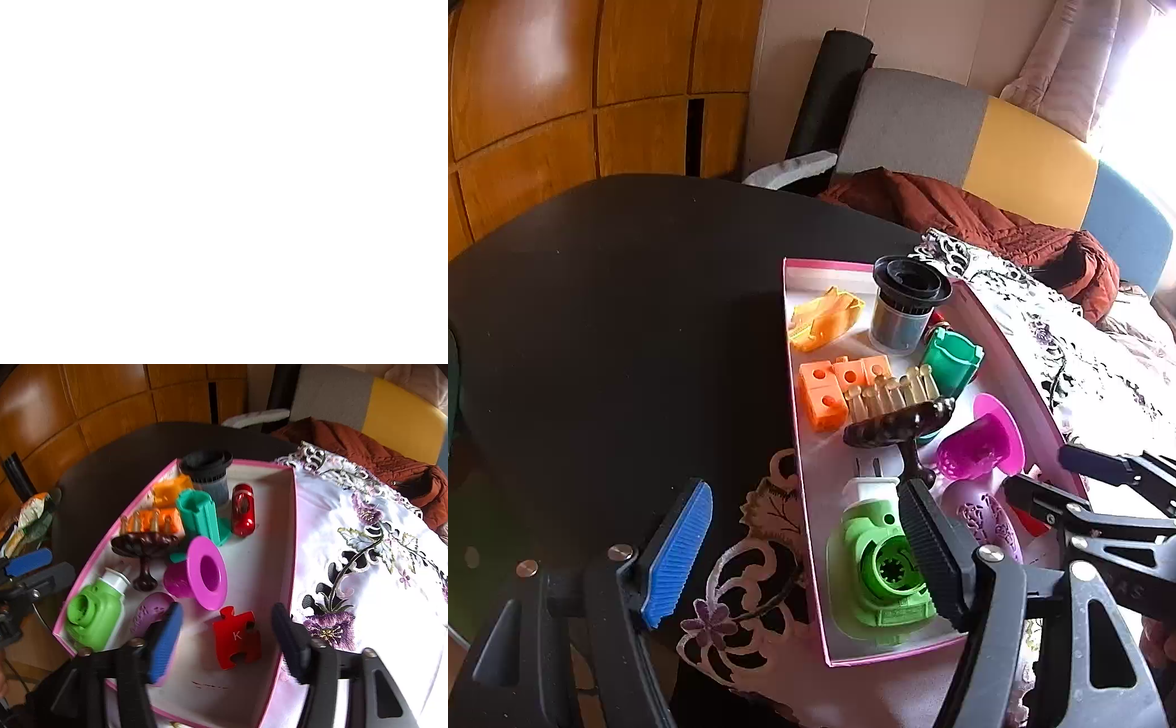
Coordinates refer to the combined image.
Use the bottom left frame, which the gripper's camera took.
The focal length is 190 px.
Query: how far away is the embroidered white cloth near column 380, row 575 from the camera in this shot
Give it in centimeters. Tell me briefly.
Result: It's 15.4 cm away.
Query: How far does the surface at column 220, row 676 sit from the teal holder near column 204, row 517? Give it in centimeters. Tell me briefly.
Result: ~12.5 cm
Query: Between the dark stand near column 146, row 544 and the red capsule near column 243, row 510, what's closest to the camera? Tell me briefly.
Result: The dark stand sits closer.
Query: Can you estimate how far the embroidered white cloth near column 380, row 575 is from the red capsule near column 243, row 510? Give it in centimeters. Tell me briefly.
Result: Roughly 17.3 cm in a straight line.
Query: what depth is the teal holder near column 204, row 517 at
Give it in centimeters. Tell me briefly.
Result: It's about 15.1 cm away.
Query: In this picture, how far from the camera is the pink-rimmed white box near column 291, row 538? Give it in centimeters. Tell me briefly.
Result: It's 16.4 cm away.
